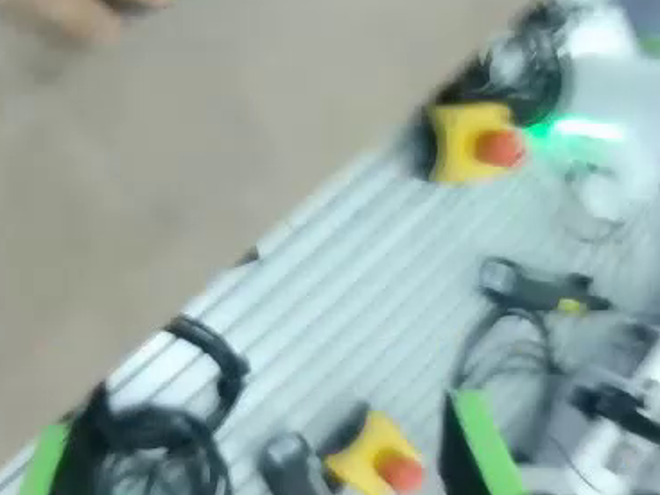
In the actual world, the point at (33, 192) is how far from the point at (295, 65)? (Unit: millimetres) I get 198 mm.
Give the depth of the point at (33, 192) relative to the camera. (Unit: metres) I'd say 0.367 m.
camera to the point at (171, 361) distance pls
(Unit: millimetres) The depth is 585 mm.
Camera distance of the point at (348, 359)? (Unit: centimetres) Its depth is about 68.5 cm.
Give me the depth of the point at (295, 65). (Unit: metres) Roughly 0.440 m.
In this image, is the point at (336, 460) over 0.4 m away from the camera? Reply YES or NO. YES.
